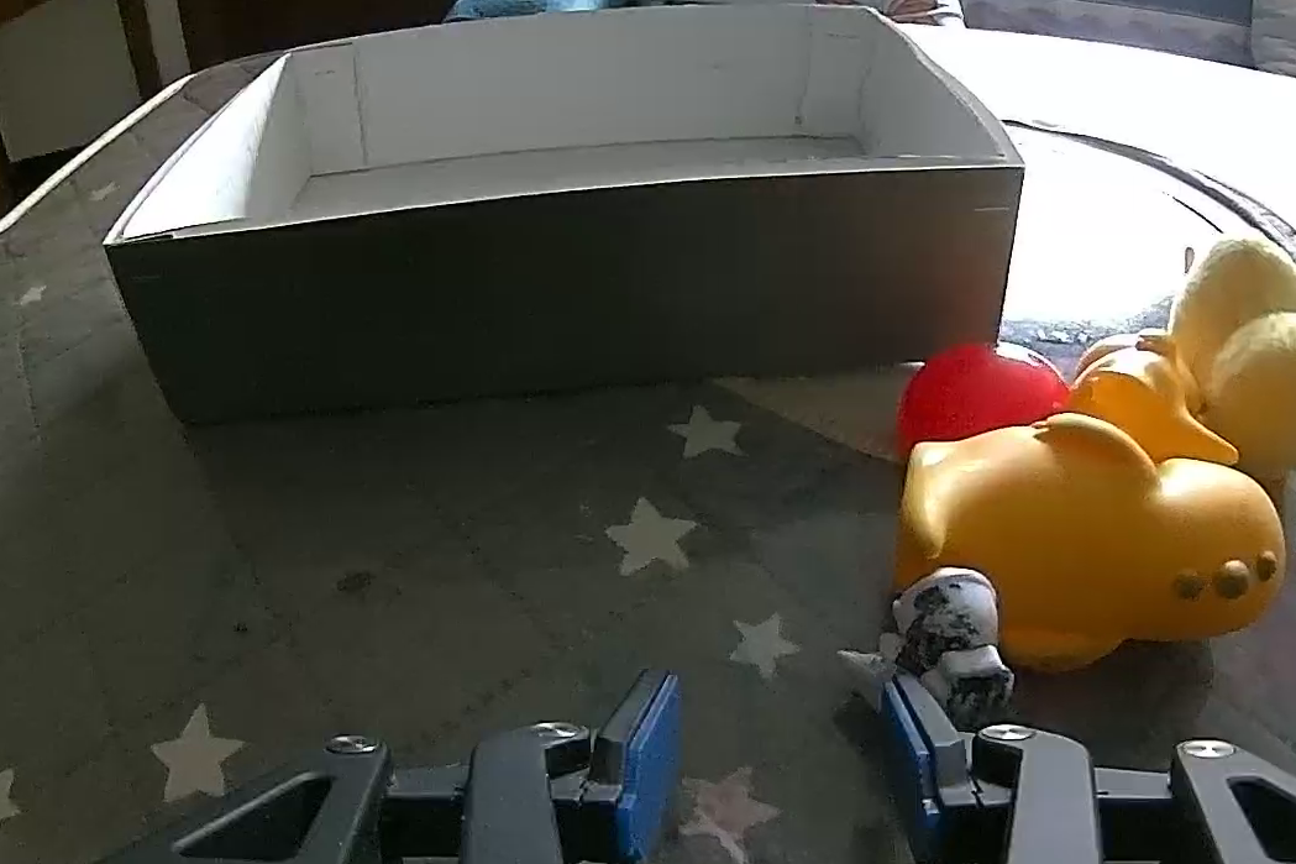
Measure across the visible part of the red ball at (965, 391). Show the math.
Actual span ≈ 4.7 cm
Endpoints: (897, 410), (1055, 368)
Span in pixels = √((1055 - 897)² + (410 - 368)²) = 163 px
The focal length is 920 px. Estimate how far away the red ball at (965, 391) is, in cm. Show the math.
Distance = focal length × actual span / span in pixels = 920 × 4.7 / 163 = 26.5 cm
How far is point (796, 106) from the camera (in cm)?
41.3
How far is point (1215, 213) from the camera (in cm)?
41.5
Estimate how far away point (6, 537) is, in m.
0.220
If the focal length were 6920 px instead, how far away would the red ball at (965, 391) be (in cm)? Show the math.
Distance = focal length × actual span / span in pixels = 6920 × 4.7 / 163 = 199.5 cm
